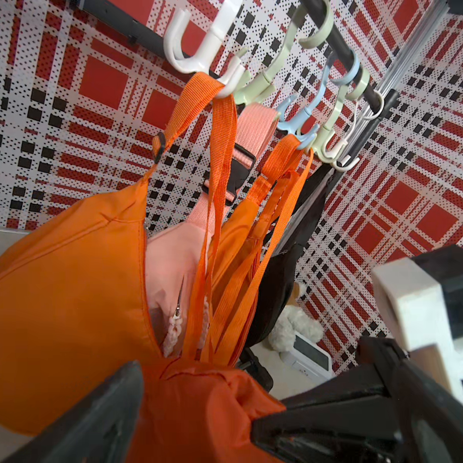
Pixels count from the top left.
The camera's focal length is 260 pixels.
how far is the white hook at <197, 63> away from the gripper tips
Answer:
0.245 metres
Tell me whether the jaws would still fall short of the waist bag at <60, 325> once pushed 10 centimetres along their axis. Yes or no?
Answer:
yes
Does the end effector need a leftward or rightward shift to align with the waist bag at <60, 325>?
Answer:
left
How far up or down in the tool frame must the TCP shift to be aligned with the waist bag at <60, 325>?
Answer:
down by 0.108 metres
